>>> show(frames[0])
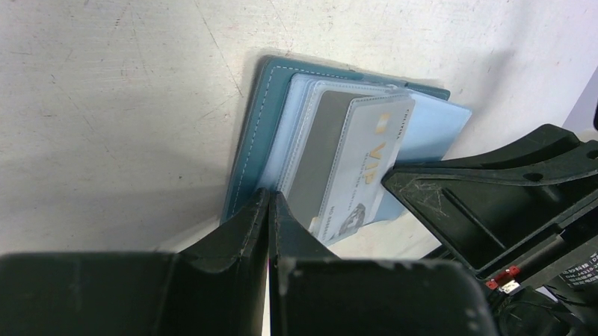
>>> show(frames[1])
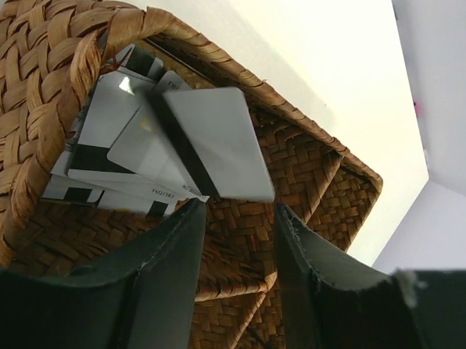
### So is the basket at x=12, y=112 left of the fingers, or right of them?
Left.

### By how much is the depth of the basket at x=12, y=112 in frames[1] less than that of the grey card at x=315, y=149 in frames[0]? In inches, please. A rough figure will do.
2 inches.

